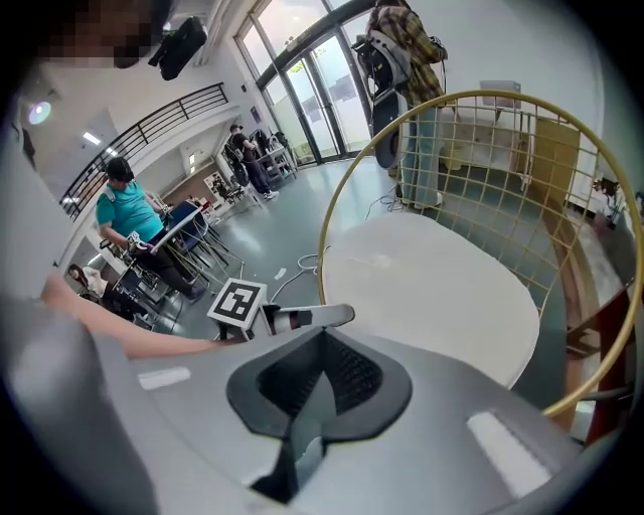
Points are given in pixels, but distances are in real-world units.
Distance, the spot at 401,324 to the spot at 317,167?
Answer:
Approx. 355.9 centimeters
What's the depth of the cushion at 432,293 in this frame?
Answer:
Approx. 21.7 centimeters
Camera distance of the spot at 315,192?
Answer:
Approx. 200.6 centimeters
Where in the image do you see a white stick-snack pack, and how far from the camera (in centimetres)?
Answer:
No white stick-snack pack in view, so I can't say.
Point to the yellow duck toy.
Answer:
I can't tell, because I don't see any yellow duck toy.
